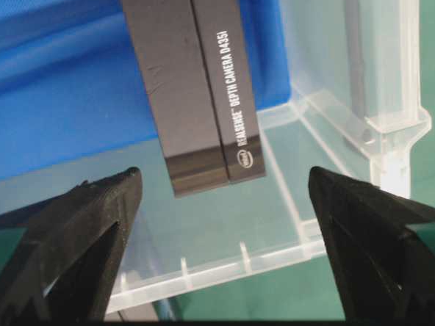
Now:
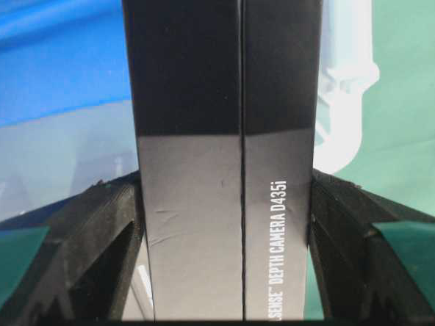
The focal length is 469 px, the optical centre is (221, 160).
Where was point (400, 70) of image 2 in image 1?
out of view
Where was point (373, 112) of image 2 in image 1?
hidden
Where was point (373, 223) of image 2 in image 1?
on the gripper
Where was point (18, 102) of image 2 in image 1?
[6, 157]
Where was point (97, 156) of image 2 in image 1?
hidden
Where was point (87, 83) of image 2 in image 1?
[82, 132]
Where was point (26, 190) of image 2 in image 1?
hidden
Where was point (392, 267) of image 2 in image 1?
on the gripper
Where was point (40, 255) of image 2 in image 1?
on the gripper
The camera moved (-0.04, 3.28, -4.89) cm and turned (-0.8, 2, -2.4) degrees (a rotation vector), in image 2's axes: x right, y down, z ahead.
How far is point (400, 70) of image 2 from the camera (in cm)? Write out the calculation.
Match in image 1: out of view, so can't triangulate
Depth by eye ≈ 44.5 cm
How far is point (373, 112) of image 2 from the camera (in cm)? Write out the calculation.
Match in image 1: hidden, so can't triangulate
Depth by eye ≈ 46.3 cm
